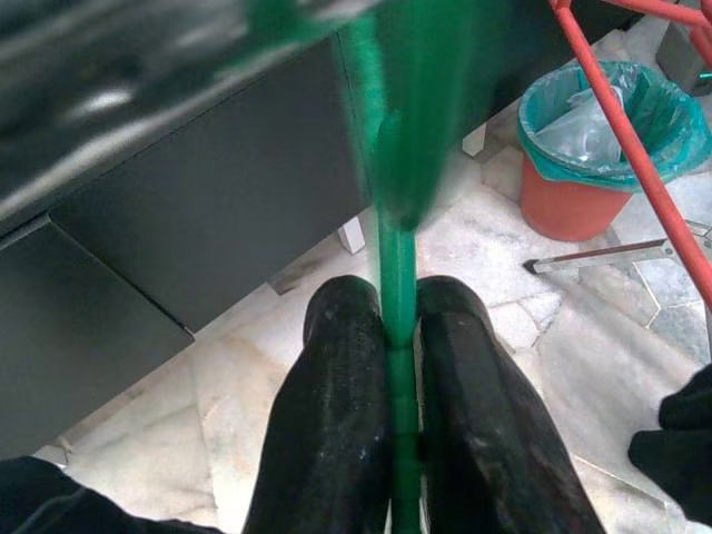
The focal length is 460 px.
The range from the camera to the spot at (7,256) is 17.5 in.
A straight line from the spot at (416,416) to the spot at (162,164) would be 19.2 in long.
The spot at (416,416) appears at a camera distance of 2.9 in.
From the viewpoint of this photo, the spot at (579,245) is 36.2 in away.
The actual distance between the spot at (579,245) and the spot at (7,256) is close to 36.7 in.
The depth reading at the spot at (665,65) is 44.3 in.
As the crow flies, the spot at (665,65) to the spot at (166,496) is 58.4 in.
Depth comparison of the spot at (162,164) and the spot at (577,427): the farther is the spot at (577,427).
